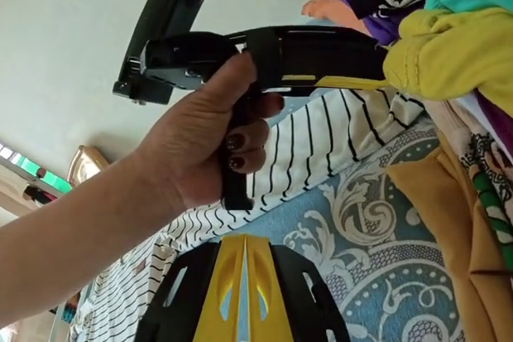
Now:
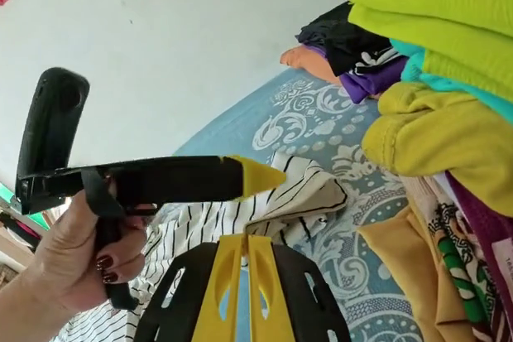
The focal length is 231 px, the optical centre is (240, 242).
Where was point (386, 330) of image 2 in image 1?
[413, 281]
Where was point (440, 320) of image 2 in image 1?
[474, 269]
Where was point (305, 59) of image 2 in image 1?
[327, 8]
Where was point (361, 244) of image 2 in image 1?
[388, 187]
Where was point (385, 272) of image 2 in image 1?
[413, 217]
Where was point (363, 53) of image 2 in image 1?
out of view
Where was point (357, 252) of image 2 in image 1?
[383, 195]
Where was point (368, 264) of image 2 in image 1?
[395, 209]
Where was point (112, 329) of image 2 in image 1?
[136, 288]
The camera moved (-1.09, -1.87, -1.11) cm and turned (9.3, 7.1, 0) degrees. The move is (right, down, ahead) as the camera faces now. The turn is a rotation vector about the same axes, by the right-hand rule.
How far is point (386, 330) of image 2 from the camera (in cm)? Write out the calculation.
Same point in image 1: (413, 281)
Lens distortion: too large to triangulate
Estimated depth ≈ 14.6 cm
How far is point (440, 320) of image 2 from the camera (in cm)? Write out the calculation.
Same point in image 1: (474, 269)
Lens distortion: too large to triangulate
Estimated depth ≈ 10.4 cm
